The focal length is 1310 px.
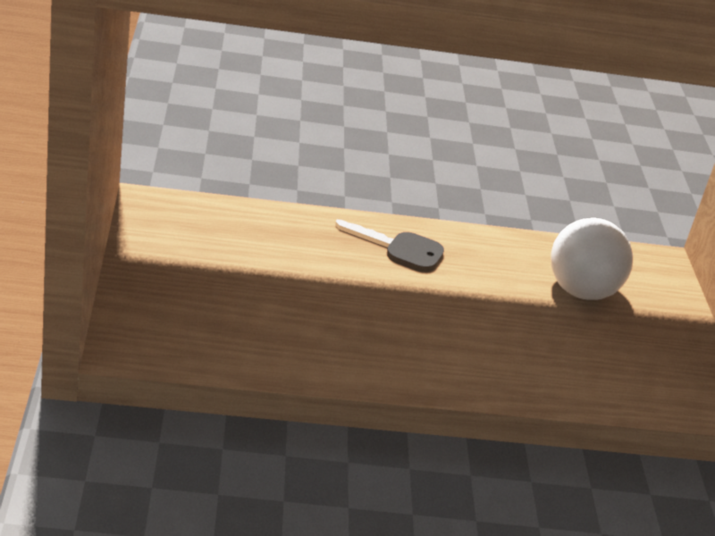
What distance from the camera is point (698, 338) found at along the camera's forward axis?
0.655 metres

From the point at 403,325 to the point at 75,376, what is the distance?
0.157 meters

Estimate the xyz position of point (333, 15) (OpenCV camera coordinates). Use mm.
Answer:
(-8, -90, 469)

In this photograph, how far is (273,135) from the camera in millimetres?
784

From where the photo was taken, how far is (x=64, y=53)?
47.4 centimetres

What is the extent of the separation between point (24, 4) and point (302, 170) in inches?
80.42

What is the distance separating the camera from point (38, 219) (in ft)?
6.696

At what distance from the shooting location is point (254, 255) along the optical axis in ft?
2.143

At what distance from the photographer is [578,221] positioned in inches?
25.85

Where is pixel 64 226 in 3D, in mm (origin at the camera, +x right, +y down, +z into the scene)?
(-115, -16, 517)

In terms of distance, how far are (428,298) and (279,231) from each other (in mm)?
87

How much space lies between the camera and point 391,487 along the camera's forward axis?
0.557 meters

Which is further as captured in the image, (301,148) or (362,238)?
(301,148)

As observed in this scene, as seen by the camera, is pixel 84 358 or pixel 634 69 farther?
pixel 84 358

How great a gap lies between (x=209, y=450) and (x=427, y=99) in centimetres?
36.7

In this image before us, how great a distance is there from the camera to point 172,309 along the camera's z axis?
607 millimetres

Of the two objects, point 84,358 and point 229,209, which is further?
point 229,209
